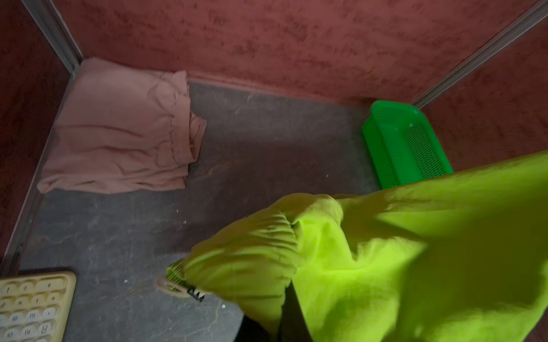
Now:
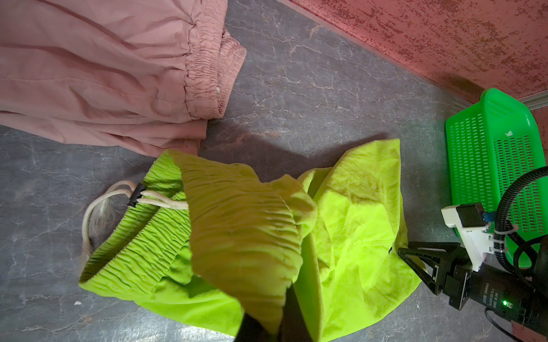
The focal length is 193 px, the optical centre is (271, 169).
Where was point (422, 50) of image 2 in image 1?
[327, 88]
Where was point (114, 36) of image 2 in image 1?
[131, 133]
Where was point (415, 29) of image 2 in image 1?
[314, 79]
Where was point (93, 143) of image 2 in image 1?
[126, 190]
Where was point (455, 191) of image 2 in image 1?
[379, 173]
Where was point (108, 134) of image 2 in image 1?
[135, 183]
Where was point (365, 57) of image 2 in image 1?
[289, 102]
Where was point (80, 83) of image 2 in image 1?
[119, 159]
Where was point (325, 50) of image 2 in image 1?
[259, 106]
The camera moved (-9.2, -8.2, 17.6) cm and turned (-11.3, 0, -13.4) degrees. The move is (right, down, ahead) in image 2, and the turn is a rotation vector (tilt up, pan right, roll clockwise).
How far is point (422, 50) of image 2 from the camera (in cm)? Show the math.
In image 1: (327, 88)
Lens distortion: small, but non-square pixels can throw off triangulation
Depth ≈ 47.7 cm
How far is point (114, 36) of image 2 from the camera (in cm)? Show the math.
In image 1: (131, 133)
Lens distortion: small, but non-square pixels can throw off triangulation
Depth ≈ 23.6 cm
